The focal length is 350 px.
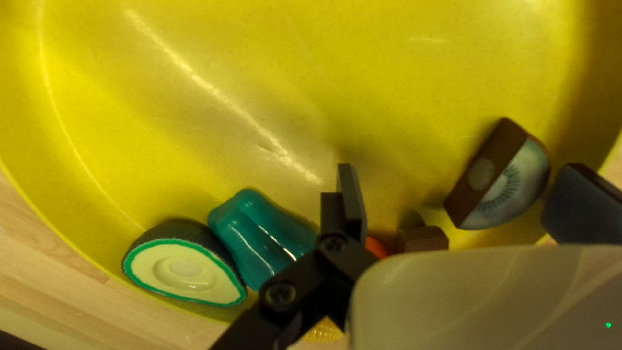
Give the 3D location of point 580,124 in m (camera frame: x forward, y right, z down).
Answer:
(0.145, 0.114, -0.023)

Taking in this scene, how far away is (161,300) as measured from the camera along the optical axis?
18.6 centimetres

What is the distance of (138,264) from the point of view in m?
0.17

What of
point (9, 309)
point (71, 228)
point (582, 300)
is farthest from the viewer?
point (9, 309)

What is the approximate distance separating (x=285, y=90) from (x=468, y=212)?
100mm

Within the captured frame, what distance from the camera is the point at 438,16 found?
131 millimetres

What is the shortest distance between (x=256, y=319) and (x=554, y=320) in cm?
6.5

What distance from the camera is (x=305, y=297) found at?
9.2 cm

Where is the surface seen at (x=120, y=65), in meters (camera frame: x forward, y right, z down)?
(0.141, -0.078, -0.046)

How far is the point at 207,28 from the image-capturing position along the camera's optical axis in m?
0.13

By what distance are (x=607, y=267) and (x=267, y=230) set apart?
13.0 centimetres

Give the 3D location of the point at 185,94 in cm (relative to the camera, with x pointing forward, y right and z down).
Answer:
(14.8, -5.4, -3.6)

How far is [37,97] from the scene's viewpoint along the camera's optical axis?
0.14m

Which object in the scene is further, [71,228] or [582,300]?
[71,228]

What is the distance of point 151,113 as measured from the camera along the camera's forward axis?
152 mm

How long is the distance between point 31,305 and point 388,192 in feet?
0.80

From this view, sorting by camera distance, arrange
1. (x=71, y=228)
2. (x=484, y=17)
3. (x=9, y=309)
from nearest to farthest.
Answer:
(x=484, y=17) → (x=71, y=228) → (x=9, y=309)

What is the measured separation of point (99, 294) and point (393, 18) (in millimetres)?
235

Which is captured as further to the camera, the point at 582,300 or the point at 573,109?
the point at 573,109

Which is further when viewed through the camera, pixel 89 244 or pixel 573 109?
pixel 89 244

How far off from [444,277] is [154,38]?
13.3cm

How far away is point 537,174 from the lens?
0.478ft

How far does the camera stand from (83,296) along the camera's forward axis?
0.22m
